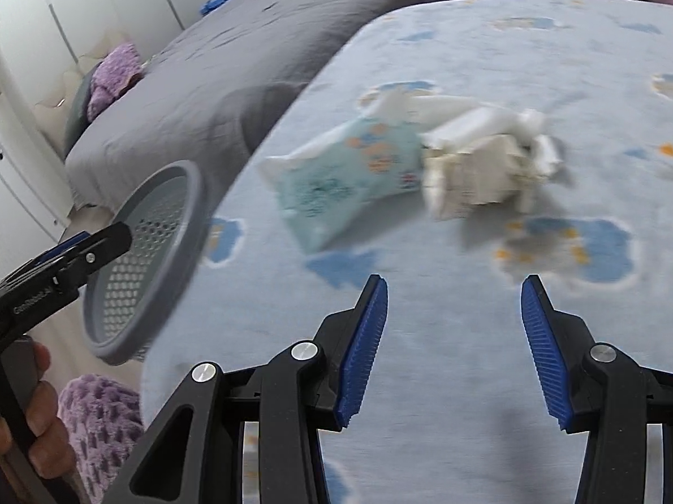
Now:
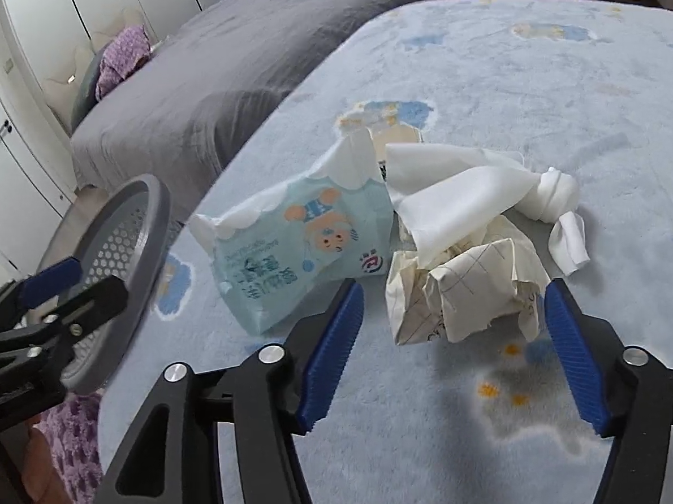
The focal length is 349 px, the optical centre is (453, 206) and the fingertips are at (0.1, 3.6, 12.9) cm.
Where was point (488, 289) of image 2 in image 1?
[497, 164]
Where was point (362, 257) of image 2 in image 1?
[401, 176]
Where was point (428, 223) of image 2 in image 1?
[450, 136]
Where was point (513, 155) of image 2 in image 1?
[501, 105]
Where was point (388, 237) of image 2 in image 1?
[417, 161]
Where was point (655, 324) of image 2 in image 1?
[615, 204]
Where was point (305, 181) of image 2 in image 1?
[361, 121]
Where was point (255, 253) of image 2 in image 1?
[321, 177]
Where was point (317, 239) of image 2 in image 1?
[370, 163]
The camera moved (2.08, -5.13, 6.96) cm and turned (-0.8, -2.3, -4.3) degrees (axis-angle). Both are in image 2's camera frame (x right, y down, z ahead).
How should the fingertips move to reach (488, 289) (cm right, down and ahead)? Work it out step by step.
In image 1: (497, 164)
Lens distortion: small
With the camera's turn undone = (497, 164) rotated by (0.8, 2.3, 4.3) degrees = (515, 163)
Parallax in y = 163 - 289 = -126 px
Pixels from centre = 163 - 206 = -43 px
Depth = (focal length * move down - pixels from centre * move ahead) / parallax = (349 * (-5.13) - (-43) * 6.96) / (-126) = (-1790.37 - (-299.28)) / (-126) = -1491.09 / (-126) = 11.8 cm
Right of the camera = (x - centre x) * depth / focal length = (488 - 453) * 11.8 / 349 = 1.2 cm
Down from the camera = (y - centre y) * depth / focal length = (289 - 206) * 11.8 / 349 = 2.8 cm
From the fingertips = (right, down, depth) - fingertips = (1.2, 2.8, 11.8) - (0.1, 3.6, 12.9) = (1.1, -0.8, -1.1) cm
Would closing now pinch that exact spot? maybe
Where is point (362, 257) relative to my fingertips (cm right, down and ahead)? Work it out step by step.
In image 1: (401, 176)
Lens distortion: small
With the camera's turn undone = (401, 176) rotated by (0.8, 2.3, 4.3) degrees = (418, 168)
Parallax in y = 168 - 257 = -89 px
Pixels from centre = 168 - 206 = -38 px
Depth = (focal length * move down - pixels from centre * move ahead) / parallax = (349 * (-5.13) - (-38) * 6.96) / (-89) = (-1790.37 - (-264.48)) / (-89) = -1525.89 / (-89) = 17.1 cm
Right of the camera = (x - centre x) * depth / focal length = (362 - 453) * 17.1 / 349 = -4.5 cm
Down from the camera = (y - centre y) * depth / focal length = (257 - 206) * 17.1 / 349 = 2.5 cm
From the fingertips = (right, down, depth) - fingertips = (-4.5, 2.5, 17.1) - (0.1, 3.6, 12.9) = (-4.6, -1.1, 4.2) cm
Would closing now pinch that exact spot? no
